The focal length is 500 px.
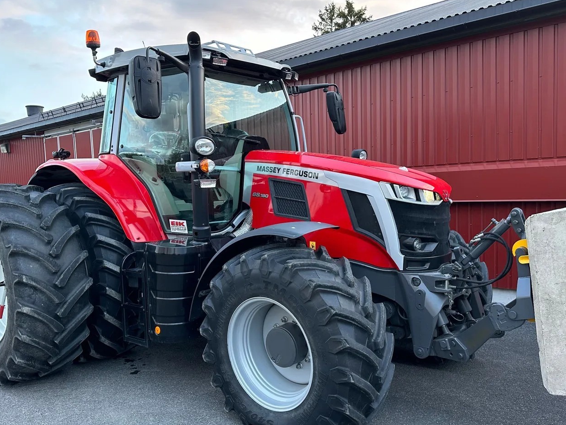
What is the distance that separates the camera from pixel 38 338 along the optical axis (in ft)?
10.9

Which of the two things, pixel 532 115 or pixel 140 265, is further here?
pixel 532 115

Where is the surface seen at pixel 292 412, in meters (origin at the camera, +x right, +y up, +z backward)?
(0.05, -1.09, -2.69)

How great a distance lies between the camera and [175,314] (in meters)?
3.25

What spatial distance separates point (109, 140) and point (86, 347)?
5.28 feet

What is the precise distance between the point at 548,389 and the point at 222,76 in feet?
9.12

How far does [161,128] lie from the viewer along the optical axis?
367 centimetres

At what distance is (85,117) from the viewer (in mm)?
12876

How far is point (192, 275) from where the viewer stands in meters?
3.29

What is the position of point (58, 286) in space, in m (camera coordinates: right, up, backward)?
(-1.50, -0.50, -3.34)

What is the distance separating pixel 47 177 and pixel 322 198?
2809 millimetres

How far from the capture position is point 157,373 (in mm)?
3834

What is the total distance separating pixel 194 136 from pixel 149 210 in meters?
0.71

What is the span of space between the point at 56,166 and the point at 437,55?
472 cm

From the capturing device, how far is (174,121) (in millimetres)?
3618

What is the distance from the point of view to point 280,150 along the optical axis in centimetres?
374

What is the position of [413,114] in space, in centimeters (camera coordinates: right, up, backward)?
(172, 129, -667)

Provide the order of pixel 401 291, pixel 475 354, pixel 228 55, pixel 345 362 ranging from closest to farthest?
1. pixel 345 362
2. pixel 401 291
3. pixel 228 55
4. pixel 475 354

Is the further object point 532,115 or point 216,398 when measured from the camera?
point 532,115

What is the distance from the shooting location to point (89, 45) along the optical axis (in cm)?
401

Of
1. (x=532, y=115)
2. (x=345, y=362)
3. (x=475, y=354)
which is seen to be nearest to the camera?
(x=345, y=362)

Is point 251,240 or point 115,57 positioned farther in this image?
point 115,57

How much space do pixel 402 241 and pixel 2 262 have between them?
2665 mm
